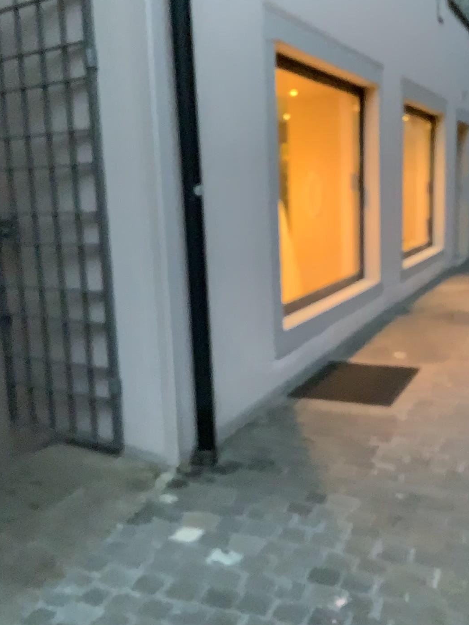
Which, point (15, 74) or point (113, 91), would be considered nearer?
point (113, 91)

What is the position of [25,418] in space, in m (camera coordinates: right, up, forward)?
(-1.14, -0.58, 4.00)

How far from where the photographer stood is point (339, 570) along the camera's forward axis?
2378 millimetres

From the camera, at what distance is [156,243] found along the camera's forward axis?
310 centimetres

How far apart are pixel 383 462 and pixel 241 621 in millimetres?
1320

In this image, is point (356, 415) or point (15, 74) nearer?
point (15, 74)

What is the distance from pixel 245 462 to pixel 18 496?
98 centimetres

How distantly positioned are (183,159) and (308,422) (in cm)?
153

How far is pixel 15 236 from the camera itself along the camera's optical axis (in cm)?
387

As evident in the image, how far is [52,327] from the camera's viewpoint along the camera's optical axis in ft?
12.3

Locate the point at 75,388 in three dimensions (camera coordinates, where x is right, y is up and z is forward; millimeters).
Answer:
(-796, -382, 3690)

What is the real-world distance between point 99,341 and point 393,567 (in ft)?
5.77

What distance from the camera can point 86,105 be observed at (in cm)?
332

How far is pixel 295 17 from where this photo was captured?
14.2 ft

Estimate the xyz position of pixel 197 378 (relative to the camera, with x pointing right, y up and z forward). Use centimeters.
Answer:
(-17, -30, 332)

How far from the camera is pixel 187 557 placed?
8.20 ft

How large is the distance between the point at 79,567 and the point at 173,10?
2210mm

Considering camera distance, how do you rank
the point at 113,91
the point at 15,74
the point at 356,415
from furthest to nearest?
1. the point at 356,415
2. the point at 15,74
3. the point at 113,91

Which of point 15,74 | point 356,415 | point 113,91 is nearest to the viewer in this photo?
point 113,91

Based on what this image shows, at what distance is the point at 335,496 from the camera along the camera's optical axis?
9.63 ft

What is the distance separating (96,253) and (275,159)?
4.22 feet

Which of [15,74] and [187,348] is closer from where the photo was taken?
[187,348]

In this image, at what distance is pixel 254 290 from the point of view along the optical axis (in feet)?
12.9
